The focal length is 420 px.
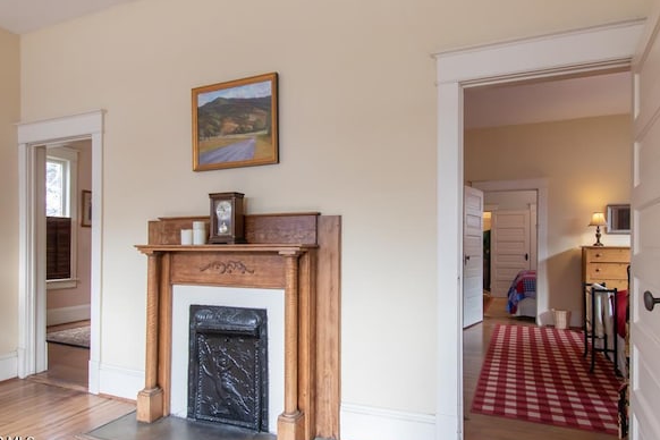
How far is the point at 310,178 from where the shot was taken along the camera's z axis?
2630 millimetres

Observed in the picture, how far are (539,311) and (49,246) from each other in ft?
22.6

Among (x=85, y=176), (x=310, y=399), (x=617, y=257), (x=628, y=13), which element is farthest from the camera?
(x=85, y=176)

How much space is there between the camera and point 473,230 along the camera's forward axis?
6.05 m

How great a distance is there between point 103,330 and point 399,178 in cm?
259

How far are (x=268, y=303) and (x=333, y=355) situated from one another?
0.51m

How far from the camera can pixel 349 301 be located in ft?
8.24

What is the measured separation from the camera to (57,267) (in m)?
5.85

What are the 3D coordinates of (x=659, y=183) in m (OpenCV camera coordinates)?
(1.12, -0.13, 1.41)

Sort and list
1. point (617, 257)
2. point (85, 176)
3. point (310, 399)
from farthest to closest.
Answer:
point (85, 176) > point (617, 257) > point (310, 399)

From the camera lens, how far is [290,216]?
103 inches

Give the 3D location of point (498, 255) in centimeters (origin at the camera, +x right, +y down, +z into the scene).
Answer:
(369, 78, 915)

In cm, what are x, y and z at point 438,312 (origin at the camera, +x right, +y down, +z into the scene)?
(59, 51, 228)

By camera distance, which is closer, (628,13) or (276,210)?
(628,13)

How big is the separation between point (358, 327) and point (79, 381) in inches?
103

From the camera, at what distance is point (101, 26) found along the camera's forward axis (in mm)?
3395

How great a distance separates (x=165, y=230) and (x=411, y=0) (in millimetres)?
2204

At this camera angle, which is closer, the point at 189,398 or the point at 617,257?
the point at 189,398

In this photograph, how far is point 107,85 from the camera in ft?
11.0

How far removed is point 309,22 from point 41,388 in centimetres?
352

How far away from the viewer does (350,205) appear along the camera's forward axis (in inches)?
99.1

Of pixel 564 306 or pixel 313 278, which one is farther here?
pixel 564 306

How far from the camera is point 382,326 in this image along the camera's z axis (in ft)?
7.97
